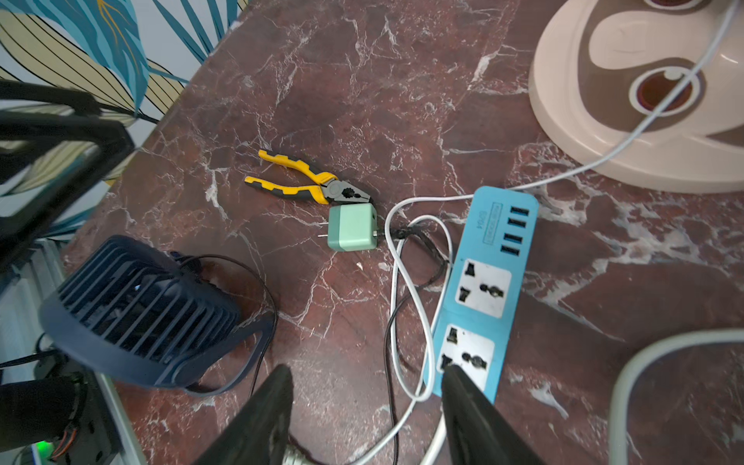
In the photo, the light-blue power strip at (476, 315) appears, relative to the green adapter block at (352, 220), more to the right.
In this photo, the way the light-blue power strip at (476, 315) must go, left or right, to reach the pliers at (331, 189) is left.
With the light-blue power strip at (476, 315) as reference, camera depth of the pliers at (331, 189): farther.
